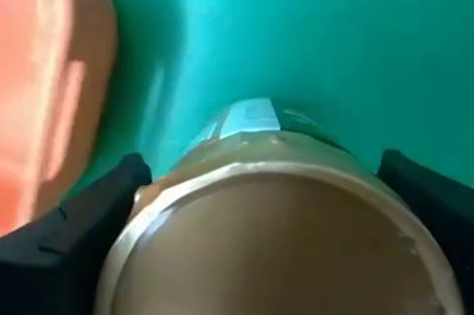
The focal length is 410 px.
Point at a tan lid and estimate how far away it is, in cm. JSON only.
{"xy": [271, 251], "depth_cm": 6.1}
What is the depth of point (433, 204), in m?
0.077
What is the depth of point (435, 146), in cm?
19.9
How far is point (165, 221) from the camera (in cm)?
6.3
